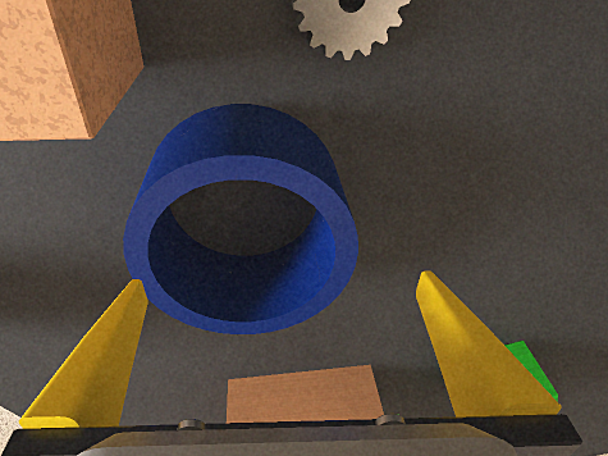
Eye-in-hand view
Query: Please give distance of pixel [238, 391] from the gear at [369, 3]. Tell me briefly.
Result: Around 25.2cm, point to point.
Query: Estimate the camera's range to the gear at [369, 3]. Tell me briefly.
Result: Maybe 14.6cm.
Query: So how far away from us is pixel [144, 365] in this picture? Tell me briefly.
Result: Maybe 27.3cm.
